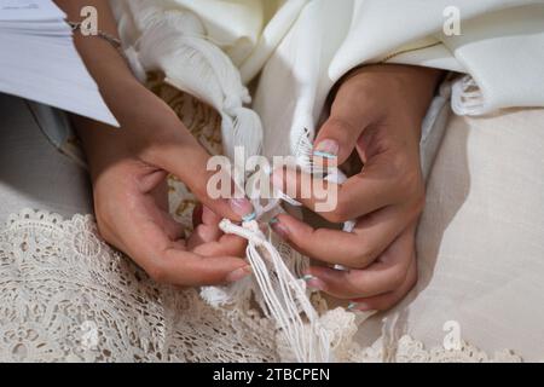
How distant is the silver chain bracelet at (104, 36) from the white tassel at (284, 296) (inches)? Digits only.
8.0
